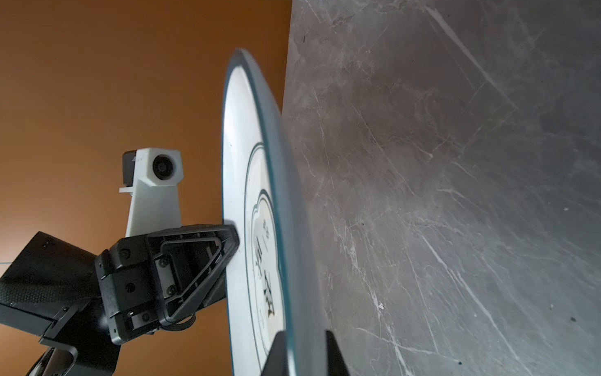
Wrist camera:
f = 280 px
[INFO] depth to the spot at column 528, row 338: 0.17 metres
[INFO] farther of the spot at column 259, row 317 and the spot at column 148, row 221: The spot at column 148, row 221
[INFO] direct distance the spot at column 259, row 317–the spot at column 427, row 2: 0.29 metres
